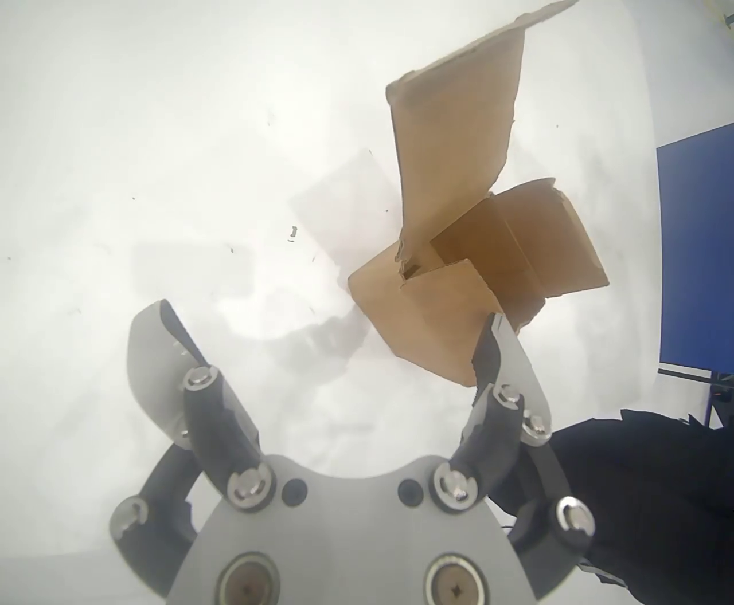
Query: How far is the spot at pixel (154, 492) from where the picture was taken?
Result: 2.7in
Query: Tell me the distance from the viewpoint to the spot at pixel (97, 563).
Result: 6.1in
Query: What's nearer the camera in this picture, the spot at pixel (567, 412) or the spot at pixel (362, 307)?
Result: the spot at pixel (362, 307)
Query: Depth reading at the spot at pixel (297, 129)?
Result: 7.8in
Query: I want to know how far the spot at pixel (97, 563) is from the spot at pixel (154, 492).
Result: 7.5in
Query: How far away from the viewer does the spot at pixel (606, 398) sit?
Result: 13.0in
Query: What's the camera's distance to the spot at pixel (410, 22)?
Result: 8.9in
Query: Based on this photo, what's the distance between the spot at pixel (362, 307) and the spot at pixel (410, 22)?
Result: 10.0in
